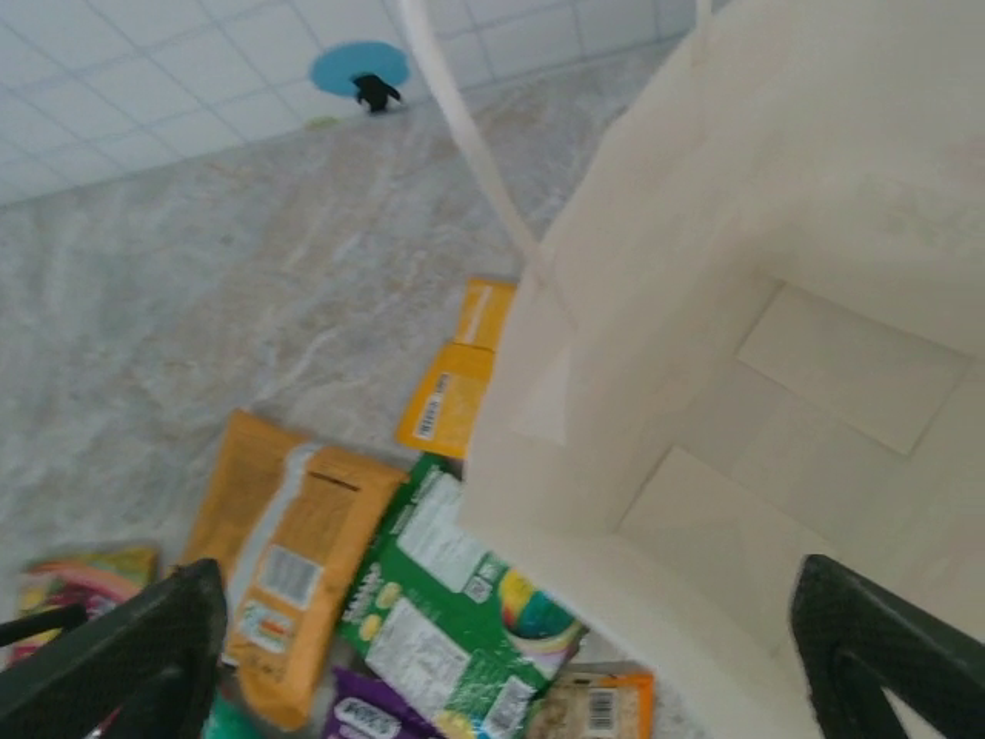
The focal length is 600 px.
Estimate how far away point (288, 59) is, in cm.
50.0
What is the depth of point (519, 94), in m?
0.488
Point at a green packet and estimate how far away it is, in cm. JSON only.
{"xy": [450, 624], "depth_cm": 36.2}
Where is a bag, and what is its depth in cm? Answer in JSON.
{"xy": [736, 388], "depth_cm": 37.7}
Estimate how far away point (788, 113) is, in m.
0.229
